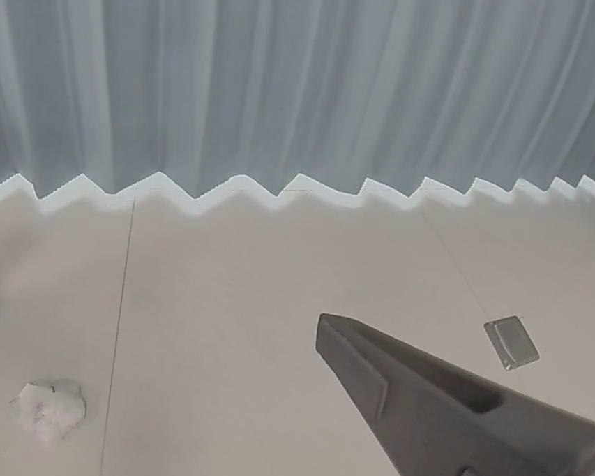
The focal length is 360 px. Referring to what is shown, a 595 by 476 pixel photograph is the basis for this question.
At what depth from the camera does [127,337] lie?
1.891ft

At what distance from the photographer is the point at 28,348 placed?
0.495 m

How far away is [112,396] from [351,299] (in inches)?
18.46

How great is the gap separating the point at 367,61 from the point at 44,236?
31.14 inches

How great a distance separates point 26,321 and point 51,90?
0.470m

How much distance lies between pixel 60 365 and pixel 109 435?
0.466ft

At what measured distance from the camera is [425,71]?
2.525ft

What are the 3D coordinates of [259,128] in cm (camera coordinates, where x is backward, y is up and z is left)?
(-80.7, 24.6, 7.9)

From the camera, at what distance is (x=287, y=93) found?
0.747m

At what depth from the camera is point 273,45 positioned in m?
0.665

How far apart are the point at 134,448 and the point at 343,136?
75.2cm

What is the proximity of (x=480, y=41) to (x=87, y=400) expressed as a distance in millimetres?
1016

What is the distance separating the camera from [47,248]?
0.642m

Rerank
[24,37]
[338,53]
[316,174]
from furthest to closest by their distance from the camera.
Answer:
[316,174], [338,53], [24,37]

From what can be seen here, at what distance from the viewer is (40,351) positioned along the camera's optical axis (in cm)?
50.1

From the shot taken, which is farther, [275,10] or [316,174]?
[316,174]

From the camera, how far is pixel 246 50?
2.087 feet

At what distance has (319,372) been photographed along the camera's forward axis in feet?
2.100

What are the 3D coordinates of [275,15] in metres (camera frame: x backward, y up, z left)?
(-0.618, 0.413, 0.018)

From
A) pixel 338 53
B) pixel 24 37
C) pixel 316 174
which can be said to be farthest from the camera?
pixel 316 174

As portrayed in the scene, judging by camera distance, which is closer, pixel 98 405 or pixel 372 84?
pixel 98 405

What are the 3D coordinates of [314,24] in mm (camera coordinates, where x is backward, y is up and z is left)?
(-616, 383, -54)
